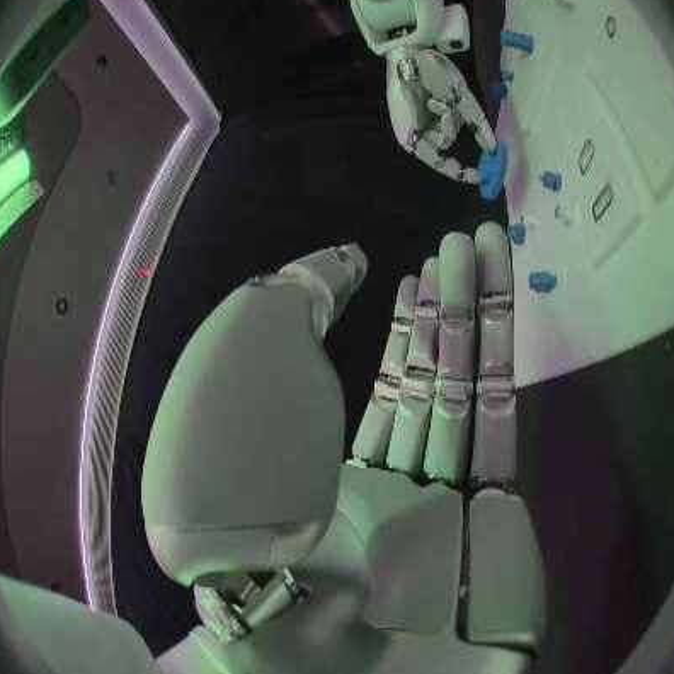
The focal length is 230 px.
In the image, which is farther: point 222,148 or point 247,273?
point 222,148

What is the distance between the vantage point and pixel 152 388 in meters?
1.037

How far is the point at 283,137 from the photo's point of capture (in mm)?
1173

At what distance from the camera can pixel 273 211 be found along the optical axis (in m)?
1.033

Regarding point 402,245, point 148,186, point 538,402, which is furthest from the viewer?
point 148,186

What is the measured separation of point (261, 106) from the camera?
1373mm

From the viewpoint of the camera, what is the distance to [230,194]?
46.46 inches

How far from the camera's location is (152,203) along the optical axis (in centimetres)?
116.5

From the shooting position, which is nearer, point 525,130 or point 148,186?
point 525,130

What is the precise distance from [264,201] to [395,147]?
0.666 meters

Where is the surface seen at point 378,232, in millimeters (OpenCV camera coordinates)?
(158, -318, 848)

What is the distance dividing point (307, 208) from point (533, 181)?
907mm

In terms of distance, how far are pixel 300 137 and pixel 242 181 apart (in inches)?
15.29

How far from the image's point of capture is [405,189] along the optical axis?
854 millimetres

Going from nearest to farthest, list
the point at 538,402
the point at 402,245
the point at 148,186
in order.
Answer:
the point at 538,402 < the point at 402,245 < the point at 148,186

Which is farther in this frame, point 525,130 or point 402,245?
point 402,245

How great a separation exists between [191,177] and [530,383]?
80.19 inches

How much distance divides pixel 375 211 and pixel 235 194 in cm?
82.3

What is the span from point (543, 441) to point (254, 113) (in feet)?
6.699

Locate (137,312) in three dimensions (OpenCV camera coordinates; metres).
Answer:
(-1.208, -0.115, 1.109)

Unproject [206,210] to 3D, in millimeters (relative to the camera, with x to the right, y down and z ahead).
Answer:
(-797, -617, 1223)

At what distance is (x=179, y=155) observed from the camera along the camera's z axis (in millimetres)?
1302

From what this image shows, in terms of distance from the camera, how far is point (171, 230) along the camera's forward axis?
4.268 ft
